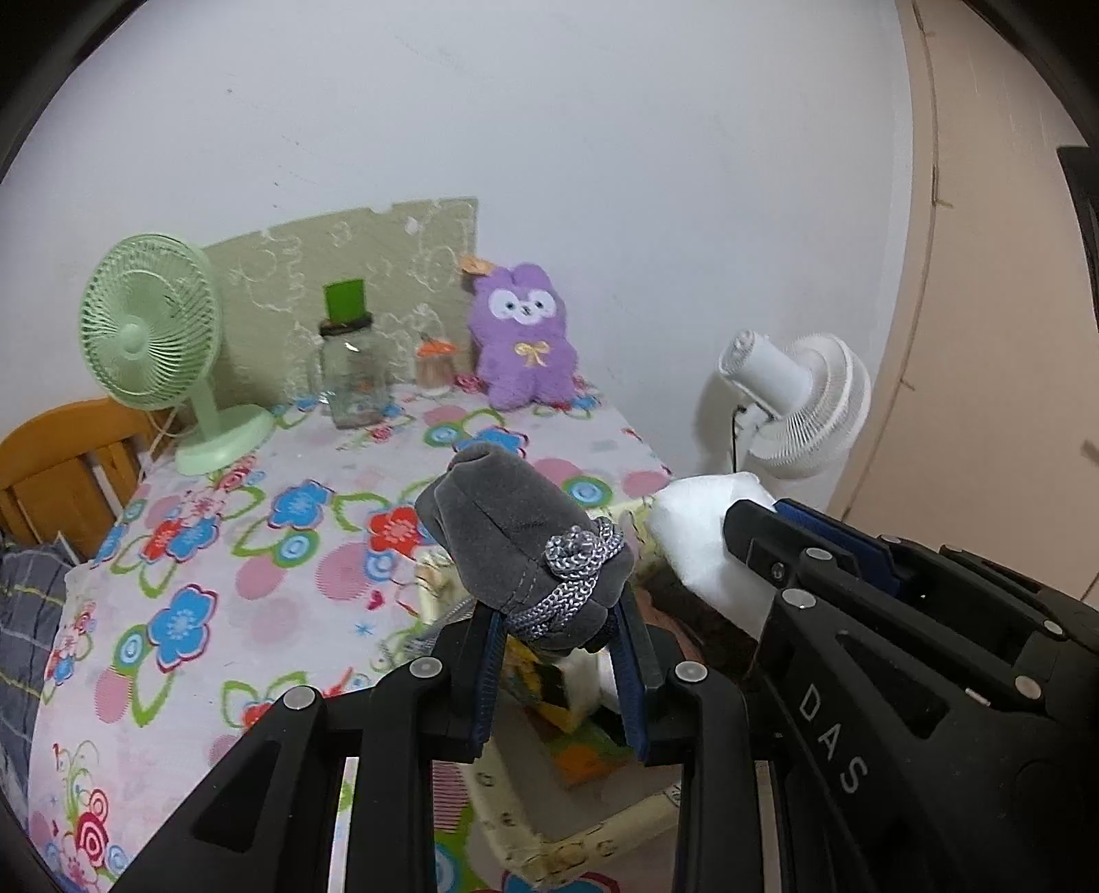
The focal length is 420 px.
sensor-to-purple plush rabbit distance: 0.53 m
breadth of the purple plush rabbit: 0.12 m
